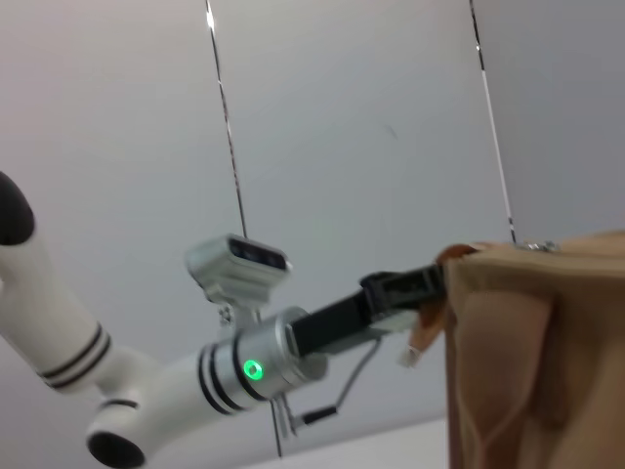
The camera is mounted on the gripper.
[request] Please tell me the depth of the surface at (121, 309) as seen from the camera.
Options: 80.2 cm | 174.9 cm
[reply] 80.2 cm
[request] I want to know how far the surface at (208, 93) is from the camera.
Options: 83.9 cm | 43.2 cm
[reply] 83.9 cm
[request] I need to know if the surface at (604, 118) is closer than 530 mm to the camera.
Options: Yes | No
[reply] No
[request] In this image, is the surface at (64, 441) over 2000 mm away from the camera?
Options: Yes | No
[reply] No
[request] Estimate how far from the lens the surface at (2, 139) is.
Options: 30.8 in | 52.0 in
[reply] 30.8 in
